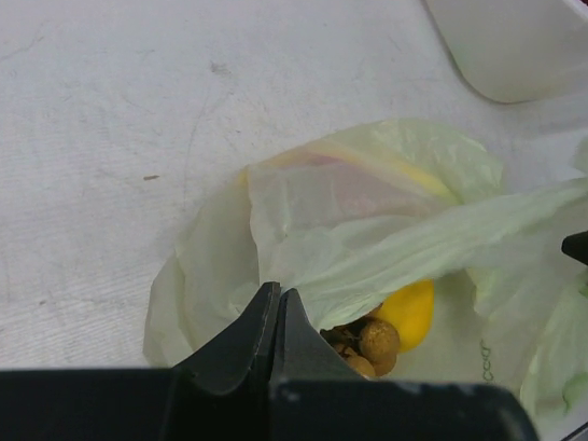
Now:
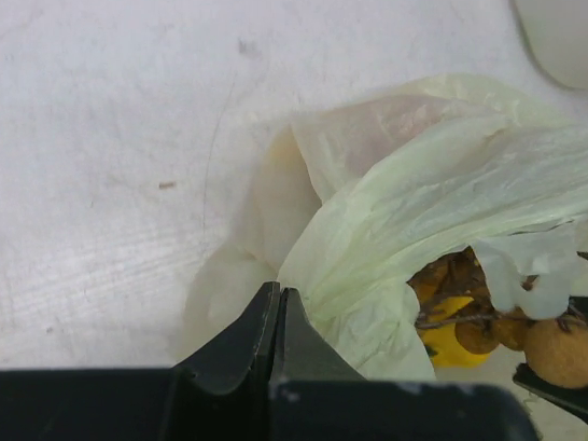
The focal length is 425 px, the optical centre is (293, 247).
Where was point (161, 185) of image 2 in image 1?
[145, 178]
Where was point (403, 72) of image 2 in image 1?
[353, 88]
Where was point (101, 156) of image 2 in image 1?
[92, 153]
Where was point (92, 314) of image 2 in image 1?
[82, 288]
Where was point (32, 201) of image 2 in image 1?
[29, 189]
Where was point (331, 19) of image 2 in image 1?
[288, 47]
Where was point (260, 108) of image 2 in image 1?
[231, 115]
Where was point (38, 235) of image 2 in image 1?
[34, 219]
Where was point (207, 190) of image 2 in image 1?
[186, 182]
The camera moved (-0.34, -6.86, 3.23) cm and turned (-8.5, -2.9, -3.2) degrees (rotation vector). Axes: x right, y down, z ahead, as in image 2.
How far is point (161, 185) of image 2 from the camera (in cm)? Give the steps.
Match in image 1: (145, 178)
Lens distortion: small
Corrected for the turn = (145, 178) rotated by (8.5, 2.9, 3.2) degrees = (170, 105)
Shift in y = 105 - 185 = -80 px
Pixels from centre = 105 - 247 = -142 px
Depth = (focal length · move down - pixels from centre · move ahead) / shift = (425 · (-6.86) - (-142) · 3.23) / (-80) = (-2915.5 - (-458.66)) / (-80) = -2456.84 / (-80) = 30.7 cm
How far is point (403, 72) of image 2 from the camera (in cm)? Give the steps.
Match in image 1: (353, 88)
Lens distortion: small
Corrected for the turn = (353, 88) rotated by (8.5, 2.9, 3.2) degrees = (392, 14)
Shift in y = 14 - 72 = -58 px
Pixels from centre = 14 - 247 = -233 px
Depth = (focal length · move down - pixels from centre · move ahead) / shift = (425 · (-6.86) - (-233) · 3.23) / (-58) = (-2915.5 - (-752.59)) / (-58) = -2162.91 / (-58) = 37.3 cm
